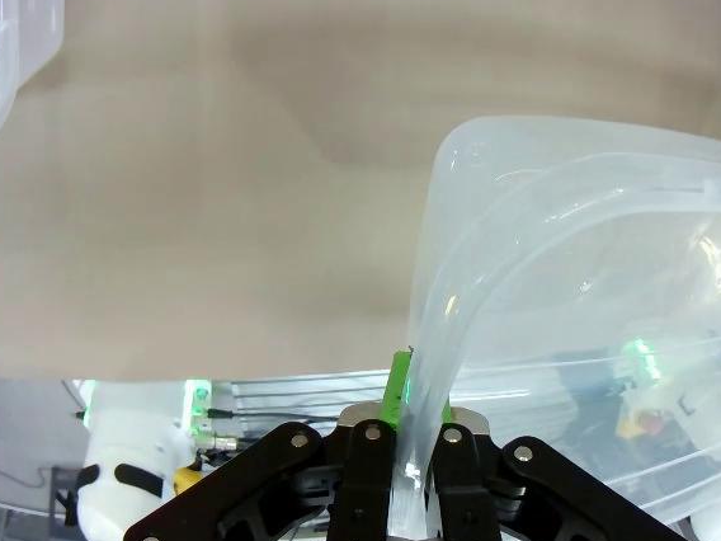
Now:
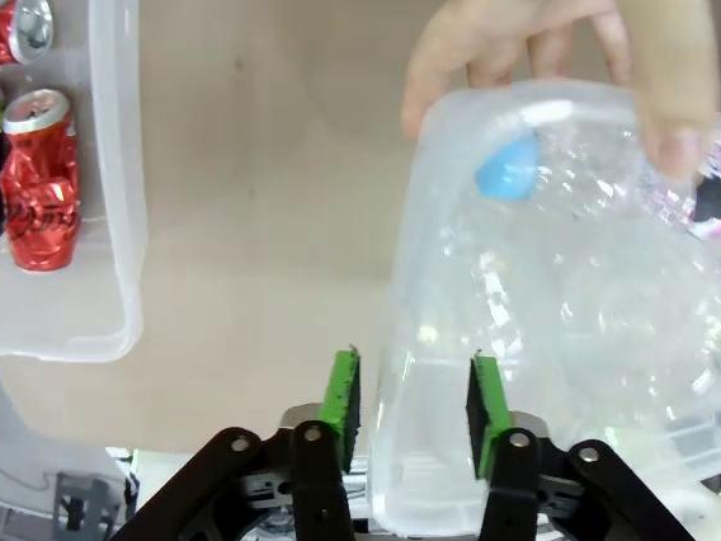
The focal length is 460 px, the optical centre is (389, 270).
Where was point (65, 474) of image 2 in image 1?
[60, 467]
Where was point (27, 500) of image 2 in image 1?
[25, 500]
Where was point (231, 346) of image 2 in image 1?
[165, 194]
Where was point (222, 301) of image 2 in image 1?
[150, 122]
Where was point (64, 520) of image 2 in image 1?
[62, 516]
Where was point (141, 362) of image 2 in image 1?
[59, 236]
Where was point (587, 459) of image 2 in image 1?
on the gripper
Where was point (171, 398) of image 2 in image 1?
[100, 290]
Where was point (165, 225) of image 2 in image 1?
[83, 20]
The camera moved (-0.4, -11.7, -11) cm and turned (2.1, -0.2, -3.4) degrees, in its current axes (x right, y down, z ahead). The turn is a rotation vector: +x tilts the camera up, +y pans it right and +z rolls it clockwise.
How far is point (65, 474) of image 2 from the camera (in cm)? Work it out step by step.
Match in image 1: (60, 467)
Lens distortion: too large to triangulate
Depth by eye ≈ 178.9 cm
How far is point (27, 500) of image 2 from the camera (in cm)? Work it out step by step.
Match in image 1: (25, 500)
Lens distortion: too large to triangulate
Depth by eye ≈ 191.8 cm
